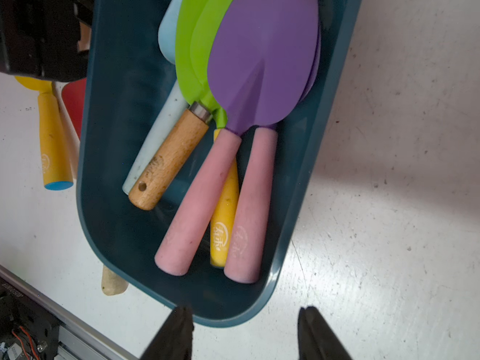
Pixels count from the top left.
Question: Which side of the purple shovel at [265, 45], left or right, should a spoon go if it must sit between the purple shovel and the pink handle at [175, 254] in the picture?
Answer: Left

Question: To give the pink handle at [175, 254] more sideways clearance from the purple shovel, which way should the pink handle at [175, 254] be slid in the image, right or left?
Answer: Left

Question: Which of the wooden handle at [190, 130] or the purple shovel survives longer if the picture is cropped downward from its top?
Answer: The wooden handle

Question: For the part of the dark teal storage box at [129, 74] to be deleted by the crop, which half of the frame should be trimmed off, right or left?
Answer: Left

